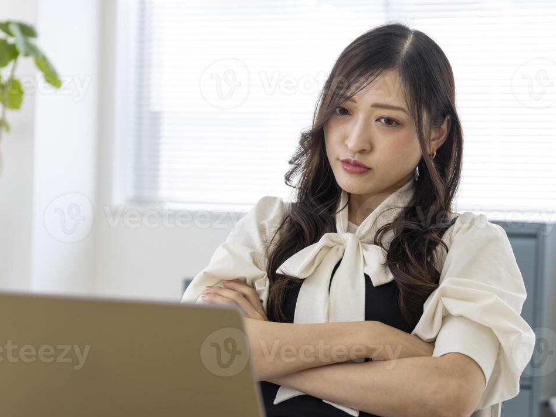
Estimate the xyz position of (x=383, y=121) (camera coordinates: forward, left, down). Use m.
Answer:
(1.79, -0.21, -0.17)

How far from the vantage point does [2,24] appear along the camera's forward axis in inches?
142

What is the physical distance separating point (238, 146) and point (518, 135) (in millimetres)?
1293

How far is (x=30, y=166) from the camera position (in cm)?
394

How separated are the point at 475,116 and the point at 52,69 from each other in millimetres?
1829

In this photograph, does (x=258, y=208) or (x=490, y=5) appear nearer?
(x=258, y=208)

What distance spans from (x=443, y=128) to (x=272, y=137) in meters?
2.43

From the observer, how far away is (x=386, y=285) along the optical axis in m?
1.68

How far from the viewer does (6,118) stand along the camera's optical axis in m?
3.97

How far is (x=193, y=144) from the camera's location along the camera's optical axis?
4342mm

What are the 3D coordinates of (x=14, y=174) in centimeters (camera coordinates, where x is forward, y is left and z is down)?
(397, 118, -15)

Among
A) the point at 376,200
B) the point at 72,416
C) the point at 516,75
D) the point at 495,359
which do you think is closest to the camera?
the point at 72,416

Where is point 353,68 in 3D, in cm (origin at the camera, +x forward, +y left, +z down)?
(180, -15, -28)

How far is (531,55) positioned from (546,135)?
1.14ft

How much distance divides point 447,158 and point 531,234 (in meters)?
1.53

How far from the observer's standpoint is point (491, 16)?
391 cm

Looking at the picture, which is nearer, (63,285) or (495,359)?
(495,359)

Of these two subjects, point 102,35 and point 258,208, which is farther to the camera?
point 102,35

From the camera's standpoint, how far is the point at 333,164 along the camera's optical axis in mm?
1832

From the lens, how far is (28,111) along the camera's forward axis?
3.95 metres

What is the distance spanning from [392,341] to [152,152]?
305cm

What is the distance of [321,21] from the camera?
4.17 metres

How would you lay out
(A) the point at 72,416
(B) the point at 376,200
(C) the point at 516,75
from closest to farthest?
1. (A) the point at 72,416
2. (B) the point at 376,200
3. (C) the point at 516,75
